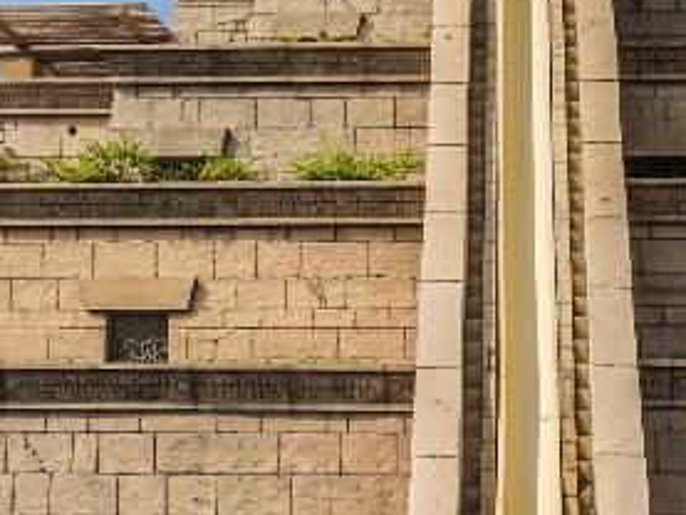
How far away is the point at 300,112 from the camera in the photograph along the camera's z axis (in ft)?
105

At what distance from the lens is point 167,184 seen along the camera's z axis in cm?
2868

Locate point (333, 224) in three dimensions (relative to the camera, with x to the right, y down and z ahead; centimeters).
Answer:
(-16, -56, 2839)

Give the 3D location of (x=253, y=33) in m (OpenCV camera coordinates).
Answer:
(-1.82, -4.60, 35.33)

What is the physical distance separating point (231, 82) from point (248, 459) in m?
9.29

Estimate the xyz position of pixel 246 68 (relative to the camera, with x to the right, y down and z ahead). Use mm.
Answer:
(-1805, -3571, 32435)

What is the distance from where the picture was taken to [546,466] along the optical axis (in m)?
21.8

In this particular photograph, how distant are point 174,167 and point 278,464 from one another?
8.63 meters

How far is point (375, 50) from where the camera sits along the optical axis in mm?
31947

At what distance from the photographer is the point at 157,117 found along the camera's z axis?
32285 millimetres

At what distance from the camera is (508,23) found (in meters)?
28.5

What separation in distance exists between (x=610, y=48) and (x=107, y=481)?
1032cm

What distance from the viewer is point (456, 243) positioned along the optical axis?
79.6 ft

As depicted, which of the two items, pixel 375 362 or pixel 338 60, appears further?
pixel 338 60

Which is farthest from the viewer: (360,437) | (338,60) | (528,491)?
(338,60)

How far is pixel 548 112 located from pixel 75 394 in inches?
328

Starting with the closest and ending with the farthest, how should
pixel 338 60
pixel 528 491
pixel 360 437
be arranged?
pixel 528 491 < pixel 360 437 < pixel 338 60

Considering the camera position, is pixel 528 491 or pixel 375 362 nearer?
pixel 528 491

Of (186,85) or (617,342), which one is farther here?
(186,85)

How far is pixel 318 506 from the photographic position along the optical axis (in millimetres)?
25196

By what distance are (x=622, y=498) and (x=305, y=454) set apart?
613 centimetres

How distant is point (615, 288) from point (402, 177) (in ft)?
21.9

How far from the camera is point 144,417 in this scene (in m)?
25.8
